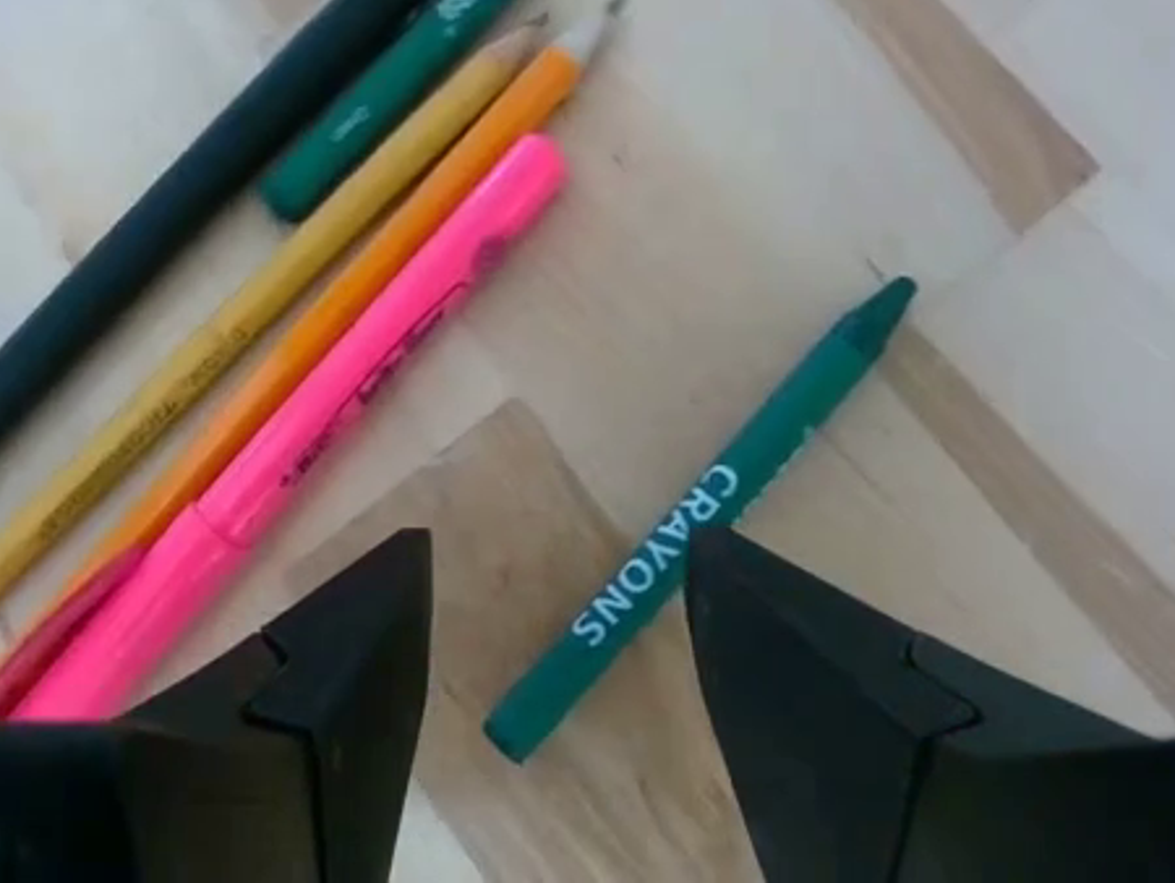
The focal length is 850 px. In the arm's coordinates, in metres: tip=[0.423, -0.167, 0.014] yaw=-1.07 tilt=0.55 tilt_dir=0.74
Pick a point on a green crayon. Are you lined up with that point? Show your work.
Green crayon: at (659, 552)
Spot straight below the gripper: (572, 571)
Offset right in the picture: about 0.013 m
Offset up in the picture: about 0.002 m
Picture right, in the arm's axes = (cos(yaw), sin(yaw)) = (cos(-1.07), sin(-1.07)) = (0.480, -0.877)
Picture up, in the arm's axes = (-sin(yaw), cos(yaw)) = (0.877, 0.480)
Move = offset right * picture right + offset up * picture up = 0.013 * (0.480, -0.877) + 0.002 * (0.877, 0.480) = (0.008, -0.010) m
Target = tip + move = (0.423, -0.167) + (0.008, -0.010) = (0.431, -0.177) m
Length of the move = sqrt(0.008^2 + (-0.010)^2) = 0.013 m
Lined up (within 0.02 m)? 0.013 < 0.02, so yes
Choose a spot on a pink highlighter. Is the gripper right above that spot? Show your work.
Pink highlighter: at (351, 390)
Spot straight below the gripper: (572, 571)
Offset right in the picture: about -0.032 m
Offset up in the picture: about 0.027 m
Picture right, in the arm's axes = (cos(yaw), sin(yaw)) = (cos(-1.07), sin(-1.07)) = (0.480, -0.877)
Picture up, in the arm's axes = (-sin(yaw), cos(yaw)) = (0.877, 0.480)
Move = offset right * picture right + offset up * picture up = -0.032 * (0.480, -0.877) + 0.027 * (0.877, 0.480) = (0.008, 0.041) m
Target = tip + move = (0.423, -0.167) + (0.008, 0.041) = (0.431, -0.126) m
Length of the move = sqrt(0.008^2 + 0.041^2) = 0.042 m
Lined up (within 0.02 m)? 0.042 >= 0.02, so no
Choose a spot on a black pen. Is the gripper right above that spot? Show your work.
Black pen: at (126, 262)
Spot straight below the gripper: (572, 571)
Offset right in the picture: about -0.070 m
Offset up in the picture: about 0.050 m
Picture right, in the arm's axes = (cos(yaw), sin(yaw)) = (cos(-1.07), sin(-1.07)) = (0.480, -0.877)
Picture up, in the arm's axes = (-sin(yaw), cos(yaw)) = (0.877, 0.480)
Move = offset right * picture right + offset up * picture up = -0.070 * (0.480, -0.877) + 0.050 * (0.877, 0.480) = (0.010, 0.085) m
Target = tip + move = (0.423, -0.167) + (0.010, 0.085) = (0.433, -0.082) m
Length of the move = sqrt(0.010^2 + 0.085^2) = 0.086 m
Lined up (within 0.02 m)? 0.086 >= 0.02, so no
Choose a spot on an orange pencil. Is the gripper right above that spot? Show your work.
Orange pencil: at (403, 231)
Spot straight below the gripper: (572, 571)
Offset right in the picture: about -0.025 m
Offset up in the picture: about 0.051 m
Picture right, in the arm's axes = (cos(yaw), sin(yaw)) = (cos(-1.07), sin(-1.07)) = (0.480, -0.877)
Picture up, in the arm's axes = (-sin(yaw), cos(yaw)) = (0.877, 0.480)
Move = offset right * picture right + offset up * picture up = -0.025 * (0.480, -0.877) + 0.051 * (0.877, 0.480) = (0.033, 0.046) m
Target = tip + move = (0.423, -0.167) + (0.033, 0.046) = (0.456, -0.121) m
Length of the move = sqrt(0.033^2 + 0.046^2) = 0.057 m
Lined up (within 0.02 m)? 0.057 >= 0.02, so no
